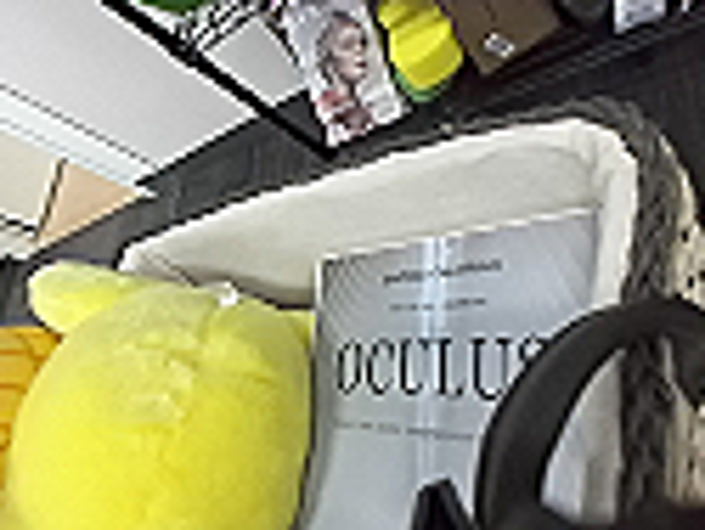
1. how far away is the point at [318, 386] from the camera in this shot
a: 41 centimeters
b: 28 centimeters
b
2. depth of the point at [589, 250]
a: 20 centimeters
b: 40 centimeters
a
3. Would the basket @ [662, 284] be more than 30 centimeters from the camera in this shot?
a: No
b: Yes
a
